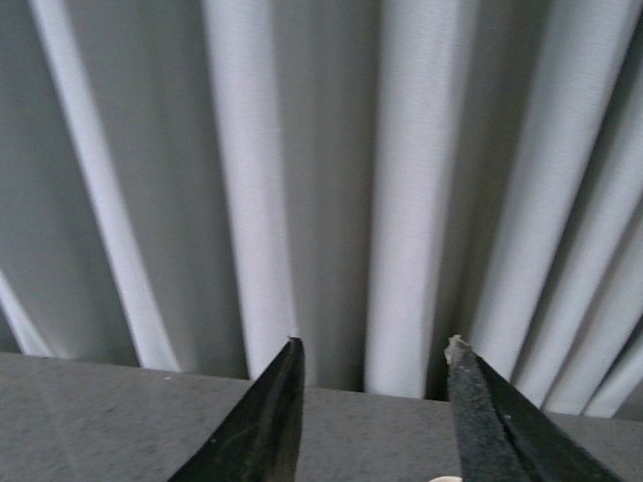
whether pixel x=243, y=253 is farther from the viewer than pixel x=619, y=97
yes
Is pixel x=518, y=346 less than 74 cm out from the lens?
yes
Given pixel x=347, y=475 and pixel x=263, y=52, return the one farther from the camera.
That would be pixel x=347, y=475.
Which of pixel x=563, y=19 and pixel x=13, y=171 is at the front, depth-wise?
Closer: pixel x=563, y=19
